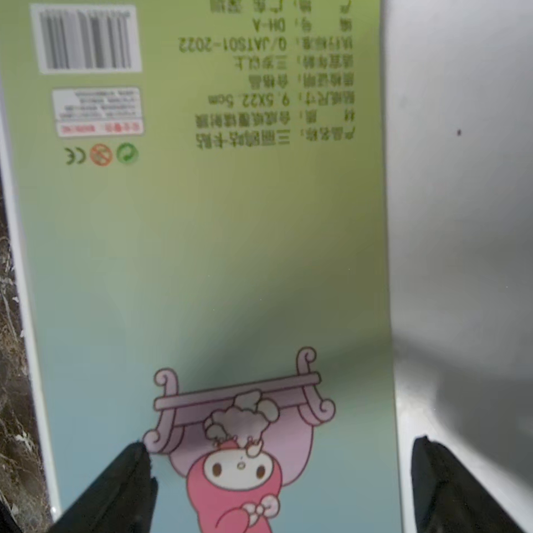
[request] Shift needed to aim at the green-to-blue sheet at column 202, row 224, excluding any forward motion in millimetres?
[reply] 20 millimeters left, 50 millimeters up
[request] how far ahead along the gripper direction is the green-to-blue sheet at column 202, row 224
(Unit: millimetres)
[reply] 23 millimeters
